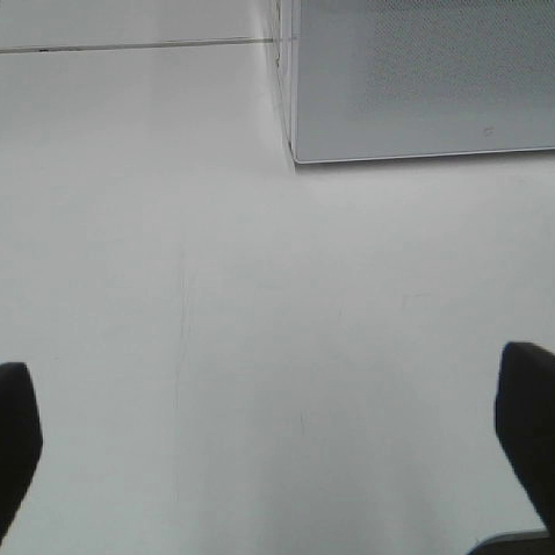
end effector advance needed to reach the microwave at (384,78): 15.2 in.
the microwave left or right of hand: Right.
